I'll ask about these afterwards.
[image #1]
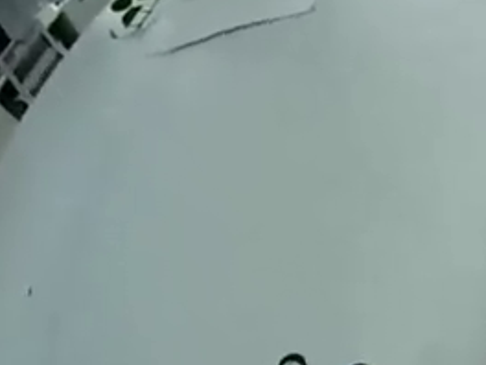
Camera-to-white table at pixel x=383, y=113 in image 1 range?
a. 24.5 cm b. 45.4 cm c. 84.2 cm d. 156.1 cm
a. 24.5 cm
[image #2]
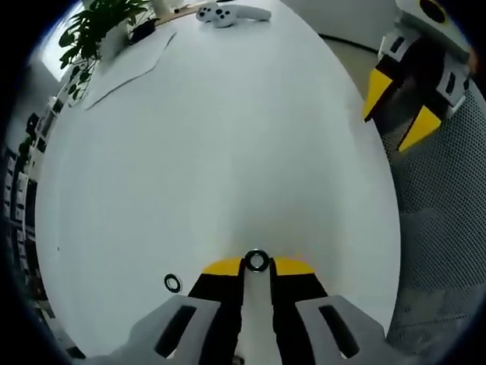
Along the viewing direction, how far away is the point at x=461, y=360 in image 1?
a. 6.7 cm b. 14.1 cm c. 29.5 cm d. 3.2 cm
b. 14.1 cm
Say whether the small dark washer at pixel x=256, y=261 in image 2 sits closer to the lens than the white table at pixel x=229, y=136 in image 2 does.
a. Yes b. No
a. Yes
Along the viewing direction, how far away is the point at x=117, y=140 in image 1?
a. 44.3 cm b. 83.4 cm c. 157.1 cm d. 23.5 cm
a. 44.3 cm
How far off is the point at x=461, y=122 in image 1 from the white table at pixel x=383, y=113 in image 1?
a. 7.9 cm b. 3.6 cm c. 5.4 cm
c. 5.4 cm
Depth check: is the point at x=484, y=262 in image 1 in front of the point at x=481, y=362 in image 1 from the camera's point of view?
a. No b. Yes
a. No
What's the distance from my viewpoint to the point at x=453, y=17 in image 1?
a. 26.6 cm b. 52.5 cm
a. 26.6 cm
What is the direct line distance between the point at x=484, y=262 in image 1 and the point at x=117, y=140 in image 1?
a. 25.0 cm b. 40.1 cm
b. 40.1 cm
